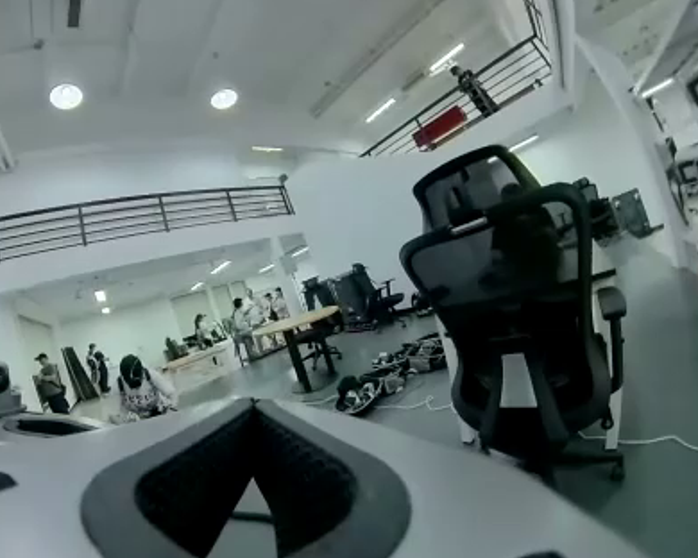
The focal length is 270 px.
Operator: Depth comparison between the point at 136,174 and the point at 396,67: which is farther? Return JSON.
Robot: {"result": "point at 396,67"}
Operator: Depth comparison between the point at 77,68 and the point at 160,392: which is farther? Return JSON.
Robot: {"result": "point at 77,68"}
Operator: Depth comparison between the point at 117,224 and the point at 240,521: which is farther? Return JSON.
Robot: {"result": "point at 117,224"}
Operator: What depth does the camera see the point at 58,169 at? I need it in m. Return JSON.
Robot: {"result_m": 2.72}
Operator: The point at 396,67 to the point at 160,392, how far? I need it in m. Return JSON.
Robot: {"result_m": 8.68}
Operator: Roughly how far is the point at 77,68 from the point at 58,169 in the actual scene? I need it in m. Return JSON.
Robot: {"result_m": 1.91}
